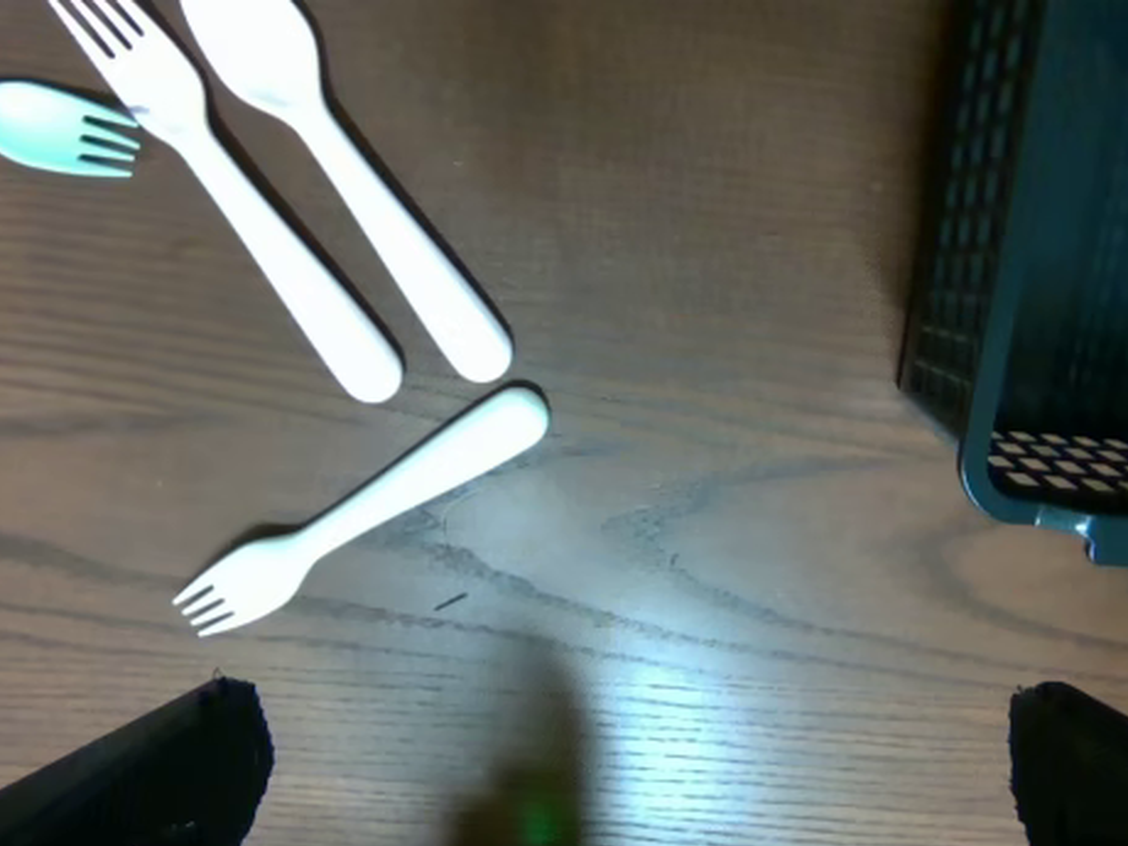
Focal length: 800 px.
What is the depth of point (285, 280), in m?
0.273
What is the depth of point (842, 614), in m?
0.318
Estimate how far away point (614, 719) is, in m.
0.323
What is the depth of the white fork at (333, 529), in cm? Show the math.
Actual span ~ 16.1 cm
Edges: (189, 622), (540, 397)
Apparent span = sqrt((540 - 189)**2 + (622 - 397)**2) = 417 px
Depth = focal length * actual span / apparent span = 800 * 16.1 / 417 = 30.9 cm
